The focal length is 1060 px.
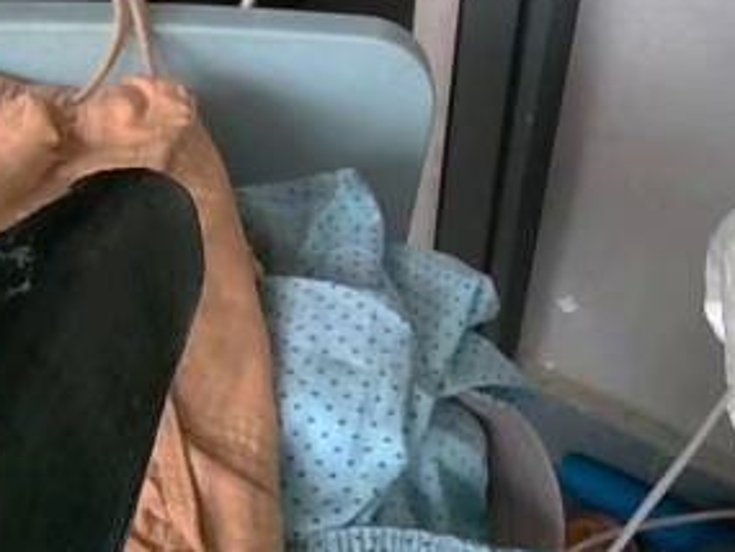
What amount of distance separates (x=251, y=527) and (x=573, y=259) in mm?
623

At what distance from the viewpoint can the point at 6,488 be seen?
0.216 ft

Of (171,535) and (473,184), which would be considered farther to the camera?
(473,184)

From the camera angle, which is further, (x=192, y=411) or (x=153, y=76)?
(x=153, y=76)

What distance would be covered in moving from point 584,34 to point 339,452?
0.529 metres

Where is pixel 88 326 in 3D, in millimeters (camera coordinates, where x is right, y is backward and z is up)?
(-20, -78, -3)

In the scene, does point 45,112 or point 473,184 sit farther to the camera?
point 473,184

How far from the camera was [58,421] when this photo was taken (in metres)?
0.073

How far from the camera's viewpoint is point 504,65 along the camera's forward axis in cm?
75.6

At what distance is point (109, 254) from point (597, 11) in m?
0.710

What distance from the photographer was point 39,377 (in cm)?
7.0

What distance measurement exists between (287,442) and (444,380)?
0.057m

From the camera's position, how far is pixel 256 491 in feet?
0.966

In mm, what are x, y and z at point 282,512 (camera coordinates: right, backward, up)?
(-23, -300, -64)

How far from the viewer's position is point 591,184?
82.6 centimetres

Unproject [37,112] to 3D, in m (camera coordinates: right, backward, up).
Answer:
(-0.112, -0.366, 0.057)

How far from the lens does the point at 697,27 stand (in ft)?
2.318

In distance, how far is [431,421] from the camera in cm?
33.5

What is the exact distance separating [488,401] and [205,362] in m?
0.095

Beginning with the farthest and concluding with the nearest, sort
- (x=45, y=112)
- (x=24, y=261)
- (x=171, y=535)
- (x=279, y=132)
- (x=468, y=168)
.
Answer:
(x=468, y=168) → (x=279, y=132) → (x=45, y=112) → (x=171, y=535) → (x=24, y=261)

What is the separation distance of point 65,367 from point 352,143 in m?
0.367

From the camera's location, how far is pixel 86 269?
79 millimetres

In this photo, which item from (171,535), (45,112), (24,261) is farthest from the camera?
(45,112)
